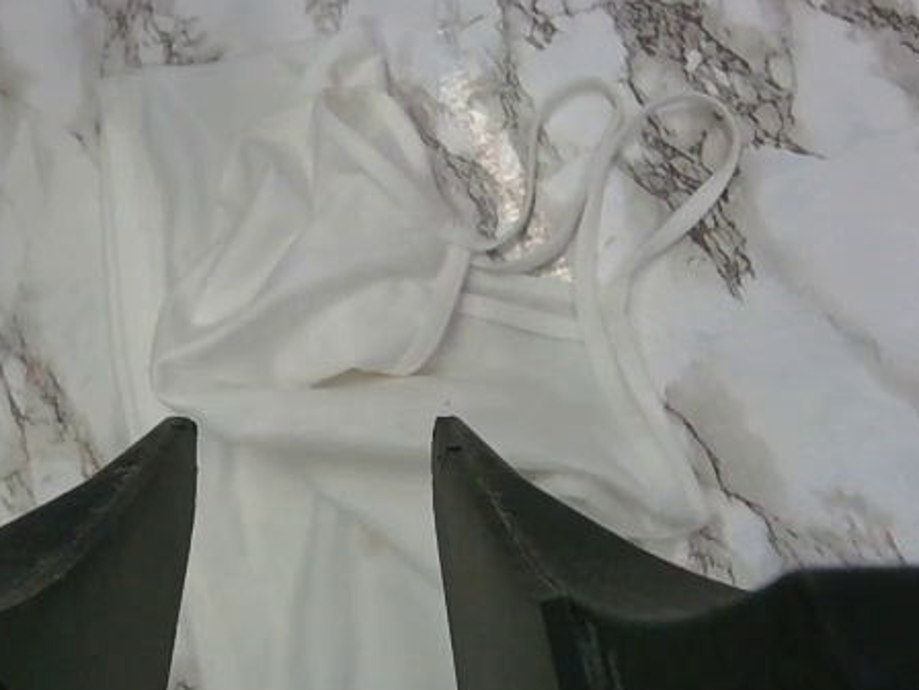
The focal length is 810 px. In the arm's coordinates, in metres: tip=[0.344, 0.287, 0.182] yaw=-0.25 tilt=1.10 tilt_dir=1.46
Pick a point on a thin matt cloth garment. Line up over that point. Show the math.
Thin matt cloth garment: at (308, 307)
Where the gripper would land: (444, 468)
Gap right in the image ≈ -0.043 m
Gap up in the image ≈ 0.058 m
Image right, in the arm's axes = (cos(yaw), sin(yaw)) = (cos(-0.25), sin(-0.25)) = (0.969, -0.247)
Image up, in the arm's axes = (-sin(yaw), cos(yaw)) = (0.247, 0.969)
Move = gap right * image right + gap up * image up = -0.043 * (0.969, -0.247) + 0.058 * (0.247, 0.969) = (-0.027, 0.067) m
Target = tip + move = (0.344, 0.287) + (-0.027, 0.067) = (0.317, 0.354) m
Distance to move = sqrt((-0.027)^2 + 0.067^2) = 0.072 m
Lined up to begin with (within 0.02 m)? 0.072 >= 0.02, so no
